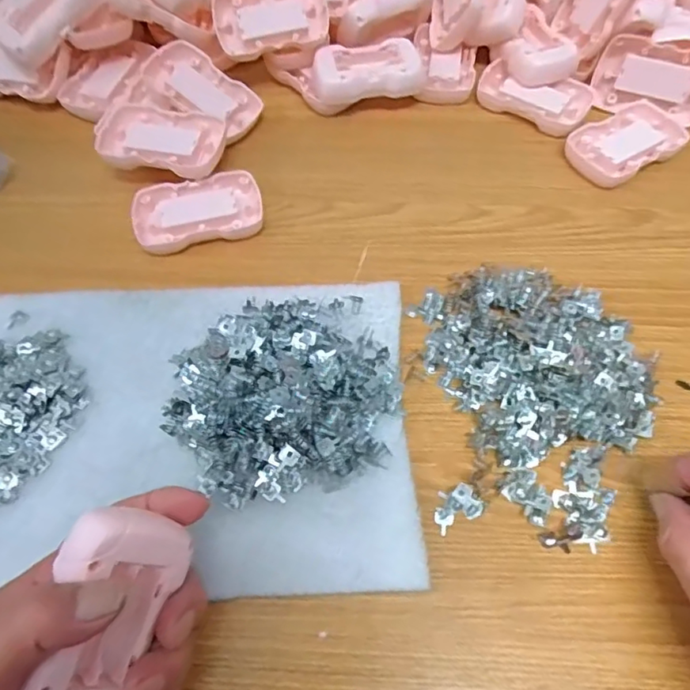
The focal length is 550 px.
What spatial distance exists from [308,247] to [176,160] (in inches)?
4.51

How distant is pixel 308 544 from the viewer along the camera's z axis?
0.288 metres

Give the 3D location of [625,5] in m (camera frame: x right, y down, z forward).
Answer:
(0.219, -0.264, 0.432)

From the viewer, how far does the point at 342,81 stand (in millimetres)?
433

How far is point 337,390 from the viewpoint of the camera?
30.6cm

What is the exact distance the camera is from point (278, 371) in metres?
0.304

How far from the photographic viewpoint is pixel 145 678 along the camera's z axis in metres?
0.226

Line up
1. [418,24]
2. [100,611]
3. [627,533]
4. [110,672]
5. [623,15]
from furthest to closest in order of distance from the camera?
[418,24] > [623,15] > [627,533] > [110,672] > [100,611]

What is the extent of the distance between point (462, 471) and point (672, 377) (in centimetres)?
14.7

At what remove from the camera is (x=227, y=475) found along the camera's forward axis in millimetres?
294

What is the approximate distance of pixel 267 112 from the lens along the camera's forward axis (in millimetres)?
461

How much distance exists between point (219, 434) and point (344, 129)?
0.925ft

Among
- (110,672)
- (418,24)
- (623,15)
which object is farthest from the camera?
(418,24)

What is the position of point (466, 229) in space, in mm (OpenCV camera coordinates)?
(87, -83, 398)

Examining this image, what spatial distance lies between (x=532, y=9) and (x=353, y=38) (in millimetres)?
156

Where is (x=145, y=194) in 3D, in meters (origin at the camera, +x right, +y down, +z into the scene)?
(-0.145, -0.110, 0.403)

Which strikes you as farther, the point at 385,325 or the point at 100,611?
the point at 385,325

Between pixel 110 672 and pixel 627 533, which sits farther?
pixel 627 533

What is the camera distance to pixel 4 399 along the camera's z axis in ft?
1.072

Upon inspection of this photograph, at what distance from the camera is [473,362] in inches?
13.08

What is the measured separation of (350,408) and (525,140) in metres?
0.278

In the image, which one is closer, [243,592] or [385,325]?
[243,592]

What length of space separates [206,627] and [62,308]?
22.2cm
